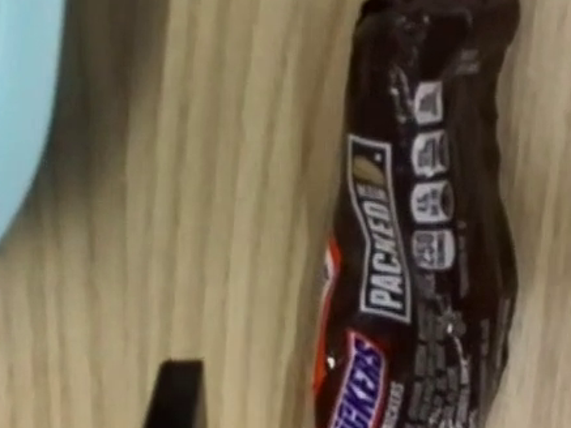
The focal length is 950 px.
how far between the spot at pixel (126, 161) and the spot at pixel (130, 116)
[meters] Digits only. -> 0.009
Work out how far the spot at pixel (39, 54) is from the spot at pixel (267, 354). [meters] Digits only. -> 0.081
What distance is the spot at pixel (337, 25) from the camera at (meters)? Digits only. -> 0.187
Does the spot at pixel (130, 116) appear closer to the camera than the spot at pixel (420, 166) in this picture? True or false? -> false
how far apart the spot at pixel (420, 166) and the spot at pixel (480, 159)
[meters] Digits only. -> 0.017
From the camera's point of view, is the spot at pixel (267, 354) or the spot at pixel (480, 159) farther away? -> spot at pixel (267, 354)
